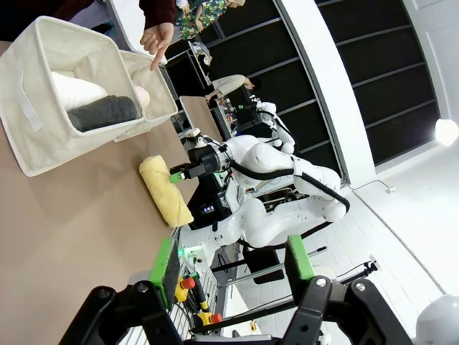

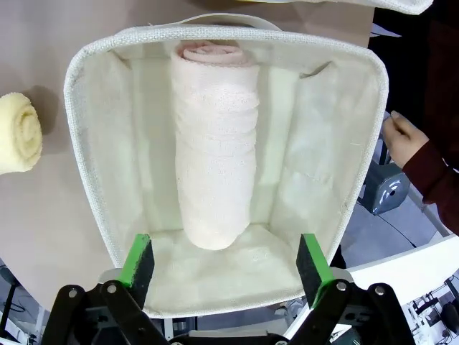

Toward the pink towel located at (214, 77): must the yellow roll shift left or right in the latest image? right
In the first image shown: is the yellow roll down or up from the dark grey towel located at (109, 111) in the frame down
